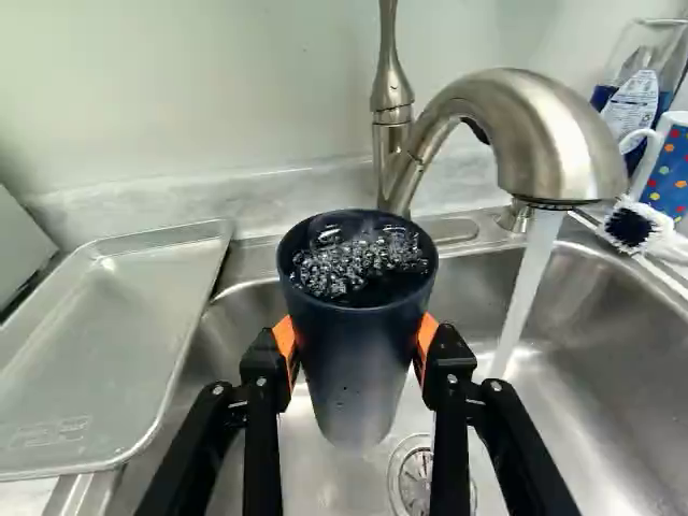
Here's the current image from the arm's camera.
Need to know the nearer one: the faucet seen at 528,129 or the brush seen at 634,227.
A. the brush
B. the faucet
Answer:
B
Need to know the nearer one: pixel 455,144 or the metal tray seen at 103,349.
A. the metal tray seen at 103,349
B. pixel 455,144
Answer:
A
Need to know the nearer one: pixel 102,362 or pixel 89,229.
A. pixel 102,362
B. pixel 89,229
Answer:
A
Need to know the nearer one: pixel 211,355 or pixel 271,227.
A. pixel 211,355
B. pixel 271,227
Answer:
A
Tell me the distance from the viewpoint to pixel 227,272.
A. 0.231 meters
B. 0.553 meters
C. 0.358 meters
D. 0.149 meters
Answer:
C
